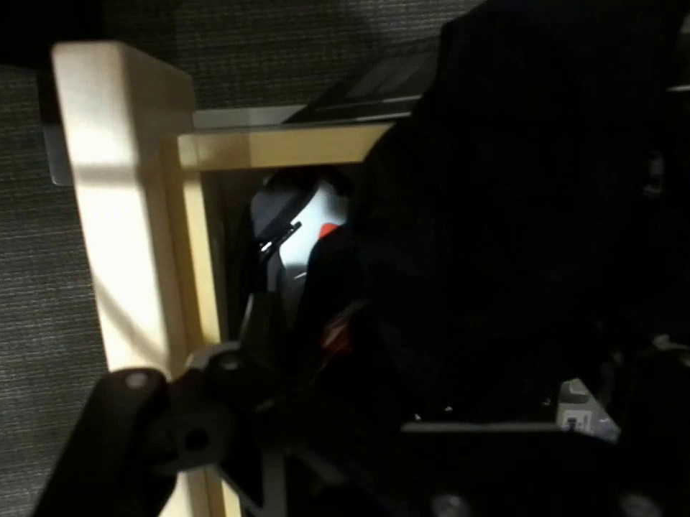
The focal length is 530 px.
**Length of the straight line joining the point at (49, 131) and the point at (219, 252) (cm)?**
Estimated: 60.8 cm.

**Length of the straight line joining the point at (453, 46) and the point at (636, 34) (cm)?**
Estimated: 5.3 cm.

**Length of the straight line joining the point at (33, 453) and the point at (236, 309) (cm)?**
Estimated: 86.0 cm.

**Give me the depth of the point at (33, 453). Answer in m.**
The camera is 0.873 m from the point at (33, 453).

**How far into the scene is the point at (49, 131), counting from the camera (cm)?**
I'd say 67.8 cm.

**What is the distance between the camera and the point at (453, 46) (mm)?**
Approximately 179 mm.

